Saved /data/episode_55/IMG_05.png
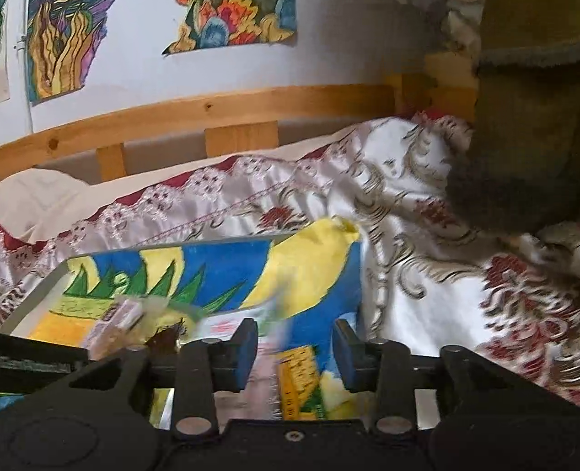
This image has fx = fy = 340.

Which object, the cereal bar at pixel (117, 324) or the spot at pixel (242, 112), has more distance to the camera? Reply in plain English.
As for the cereal bar at pixel (117, 324) and the spot at pixel (242, 112), the farther away is the spot at pixel (242, 112).

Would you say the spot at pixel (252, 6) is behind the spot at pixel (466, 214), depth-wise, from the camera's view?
Yes

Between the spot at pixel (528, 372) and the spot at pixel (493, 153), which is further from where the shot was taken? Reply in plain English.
In this photo, of the spot at pixel (493, 153) and the spot at pixel (528, 372), the more distant one is the spot at pixel (493, 153).

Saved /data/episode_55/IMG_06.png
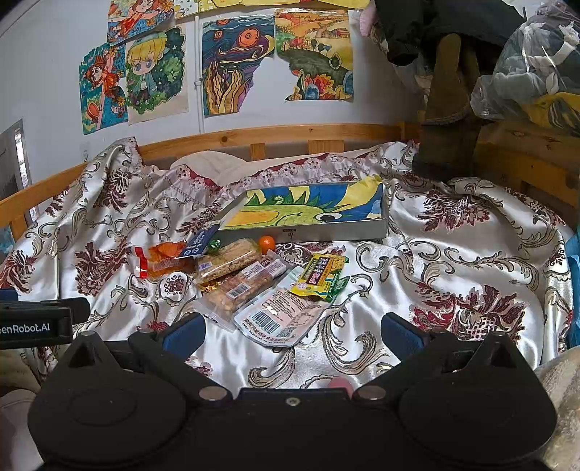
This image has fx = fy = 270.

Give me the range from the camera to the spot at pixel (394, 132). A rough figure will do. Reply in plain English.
The camera is separated from the spot at pixel (394, 132) by 0.82 meters.

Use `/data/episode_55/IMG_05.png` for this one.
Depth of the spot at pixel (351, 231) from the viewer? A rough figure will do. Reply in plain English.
From where the picture was taken, the spot at pixel (351, 231) is about 0.31 meters away.

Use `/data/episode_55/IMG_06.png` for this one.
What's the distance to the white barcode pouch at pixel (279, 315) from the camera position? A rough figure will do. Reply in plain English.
The white barcode pouch at pixel (279, 315) lies at roughly 0.33 meters from the camera.

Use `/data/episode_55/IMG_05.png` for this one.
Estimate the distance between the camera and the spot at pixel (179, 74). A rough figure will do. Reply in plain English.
The camera's distance to the spot at pixel (179, 74) comes out to 0.53 meters.

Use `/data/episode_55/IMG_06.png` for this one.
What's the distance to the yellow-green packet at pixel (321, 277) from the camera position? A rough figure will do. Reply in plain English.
The yellow-green packet at pixel (321, 277) has a depth from the camera of 0.37 meters.

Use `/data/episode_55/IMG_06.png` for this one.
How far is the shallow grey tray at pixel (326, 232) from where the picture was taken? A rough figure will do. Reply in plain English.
By my estimate, the shallow grey tray at pixel (326, 232) is 0.46 meters from the camera.

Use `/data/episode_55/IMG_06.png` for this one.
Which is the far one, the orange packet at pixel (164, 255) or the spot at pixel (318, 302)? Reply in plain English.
Depth comparison of the orange packet at pixel (164, 255) and the spot at pixel (318, 302): the farther is the orange packet at pixel (164, 255).

